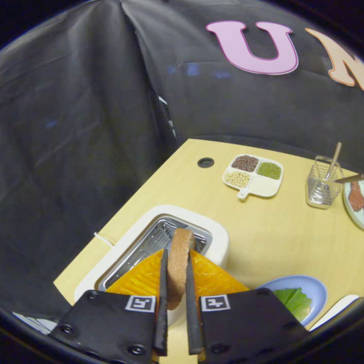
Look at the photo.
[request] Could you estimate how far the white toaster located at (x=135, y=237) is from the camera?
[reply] 173mm
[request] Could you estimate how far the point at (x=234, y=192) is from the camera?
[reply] 411mm
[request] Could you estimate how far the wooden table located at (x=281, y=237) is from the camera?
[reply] 287mm
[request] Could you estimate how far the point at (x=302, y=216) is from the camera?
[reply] 306mm
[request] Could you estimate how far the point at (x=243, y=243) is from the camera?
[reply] 299mm
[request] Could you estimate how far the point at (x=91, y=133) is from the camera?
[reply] 513mm
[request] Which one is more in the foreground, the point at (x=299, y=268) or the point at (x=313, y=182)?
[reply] the point at (x=299, y=268)
